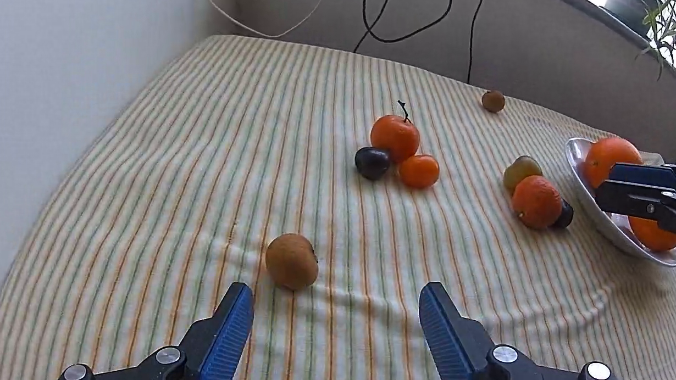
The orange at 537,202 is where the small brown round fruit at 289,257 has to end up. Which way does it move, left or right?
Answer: right
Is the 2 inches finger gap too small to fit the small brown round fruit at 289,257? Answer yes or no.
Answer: no
